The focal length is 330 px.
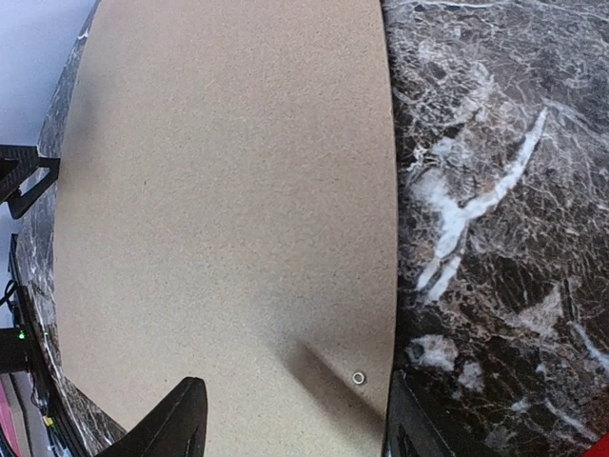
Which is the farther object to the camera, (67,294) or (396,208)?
(67,294)

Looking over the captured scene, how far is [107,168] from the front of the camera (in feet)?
0.645

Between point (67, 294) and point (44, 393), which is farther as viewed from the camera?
point (44, 393)

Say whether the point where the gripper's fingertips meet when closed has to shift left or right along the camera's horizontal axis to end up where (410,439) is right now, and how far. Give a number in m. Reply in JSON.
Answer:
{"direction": "right", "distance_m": 0.032}

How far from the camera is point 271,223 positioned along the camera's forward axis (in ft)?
0.396

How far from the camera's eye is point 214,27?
0.487ft

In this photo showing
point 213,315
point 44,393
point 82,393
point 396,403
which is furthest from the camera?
point 44,393

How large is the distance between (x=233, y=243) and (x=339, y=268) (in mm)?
47

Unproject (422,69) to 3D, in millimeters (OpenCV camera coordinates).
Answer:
(43, -54, 96)

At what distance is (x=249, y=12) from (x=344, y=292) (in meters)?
0.137

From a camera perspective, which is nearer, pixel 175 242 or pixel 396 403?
pixel 396 403

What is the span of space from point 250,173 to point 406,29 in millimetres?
82

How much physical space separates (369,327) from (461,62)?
0.304 ft

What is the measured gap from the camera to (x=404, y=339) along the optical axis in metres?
0.096

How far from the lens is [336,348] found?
0.343 ft

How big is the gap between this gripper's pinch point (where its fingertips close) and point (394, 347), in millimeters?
35

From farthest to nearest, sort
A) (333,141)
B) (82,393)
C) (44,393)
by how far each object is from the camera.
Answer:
(44,393)
(82,393)
(333,141)

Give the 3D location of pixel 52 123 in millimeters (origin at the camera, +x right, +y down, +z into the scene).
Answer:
(-299, -130, 310)

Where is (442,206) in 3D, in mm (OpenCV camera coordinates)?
(45, -7, 93)

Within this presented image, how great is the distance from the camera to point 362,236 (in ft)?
0.338

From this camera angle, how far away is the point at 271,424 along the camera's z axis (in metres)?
0.116

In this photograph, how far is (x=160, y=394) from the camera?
156 mm

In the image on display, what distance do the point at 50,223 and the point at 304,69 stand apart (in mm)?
309

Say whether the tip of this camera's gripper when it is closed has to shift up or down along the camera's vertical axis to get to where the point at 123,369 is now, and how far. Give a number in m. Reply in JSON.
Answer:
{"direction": "down", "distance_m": 0.039}

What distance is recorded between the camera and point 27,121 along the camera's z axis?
1.138 ft

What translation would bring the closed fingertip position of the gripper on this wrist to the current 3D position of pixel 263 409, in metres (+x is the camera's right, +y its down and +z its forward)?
(-0.014, 0.021, 0.025)

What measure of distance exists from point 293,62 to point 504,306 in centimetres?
11.6
